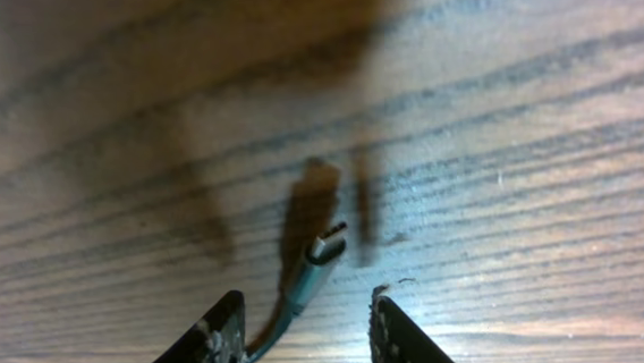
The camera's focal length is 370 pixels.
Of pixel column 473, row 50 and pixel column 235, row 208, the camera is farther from pixel column 235, row 208.
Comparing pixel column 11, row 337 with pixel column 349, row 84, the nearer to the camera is pixel column 349, row 84.
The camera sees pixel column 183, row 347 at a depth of 63 mm.
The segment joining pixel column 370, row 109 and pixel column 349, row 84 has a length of 7 mm.
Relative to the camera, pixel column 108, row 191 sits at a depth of 83 mm.
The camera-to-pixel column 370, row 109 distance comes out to 71 mm.
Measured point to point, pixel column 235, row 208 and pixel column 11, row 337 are 106 mm apart.
